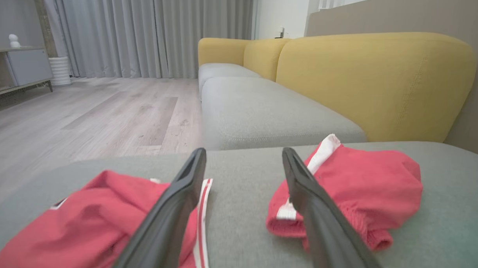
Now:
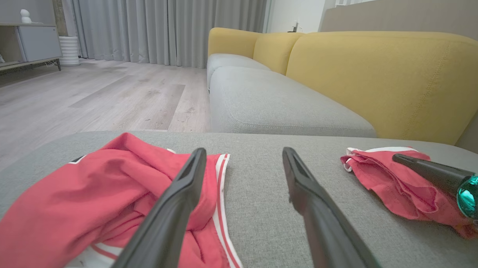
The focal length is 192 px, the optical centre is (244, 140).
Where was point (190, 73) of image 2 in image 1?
[182, 84]
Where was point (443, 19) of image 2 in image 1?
[422, 17]
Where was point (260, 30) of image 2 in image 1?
[249, 36]
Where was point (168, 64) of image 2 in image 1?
[160, 77]
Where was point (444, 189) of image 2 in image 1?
moved
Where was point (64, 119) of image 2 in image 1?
[57, 142]
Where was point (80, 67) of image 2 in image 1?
[72, 87]
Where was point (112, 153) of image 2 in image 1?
[92, 194]
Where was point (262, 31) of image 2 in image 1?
[250, 36]
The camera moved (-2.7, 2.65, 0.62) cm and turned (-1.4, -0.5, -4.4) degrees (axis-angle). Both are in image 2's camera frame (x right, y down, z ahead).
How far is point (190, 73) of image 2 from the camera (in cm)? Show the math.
Match in image 1: (182, 84)
Lens distortion: small
With the camera's turn undone = (182, 84) rotated by (1.4, 0.5, 4.4) degrees = (188, 74)
Disparity in x = 188 − 190 = -2 px, too small to triangulate
Depth ≈ 282.5 cm
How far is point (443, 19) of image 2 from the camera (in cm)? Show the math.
Match in image 1: (422, 17)
Lens distortion: too large to triangulate
Depth ≈ 77.1 cm
